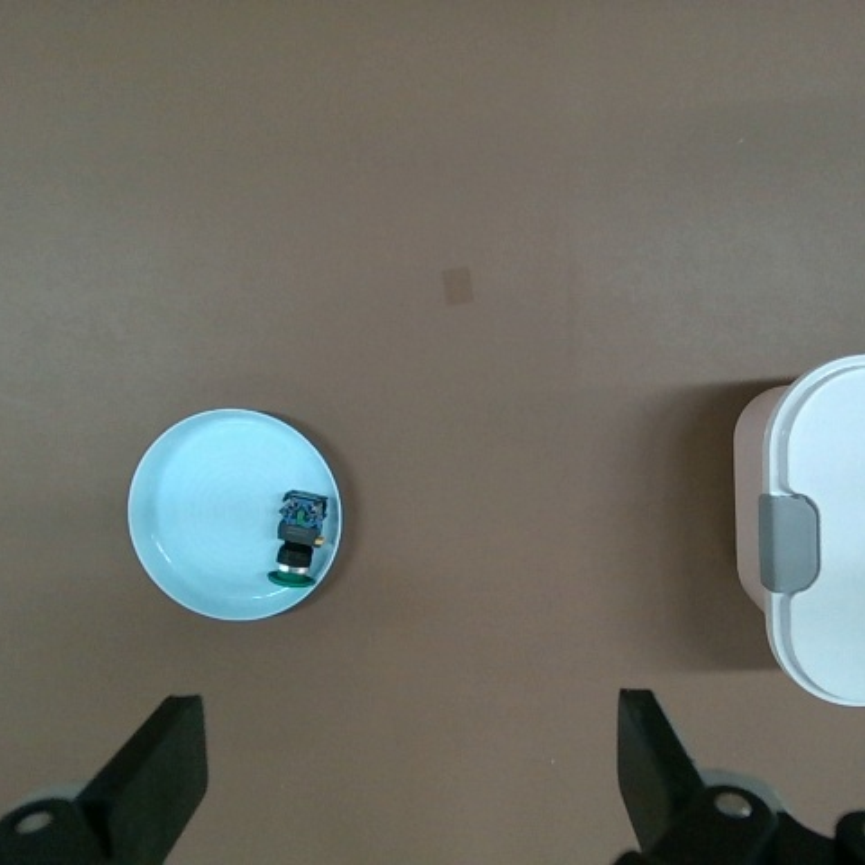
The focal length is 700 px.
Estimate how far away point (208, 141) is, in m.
0.586
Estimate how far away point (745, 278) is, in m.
0.590
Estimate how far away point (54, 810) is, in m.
0.106
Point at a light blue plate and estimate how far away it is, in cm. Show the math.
Location: (215, 476)
Opposite edges: (128, 514), (341, 514)
Size in the image = 341 - 128 = 213 px
Real size: about 18.4 cm
Distance = focal length * real size / size in the image = 700 * 18.4 / 213 = 60.5 cm
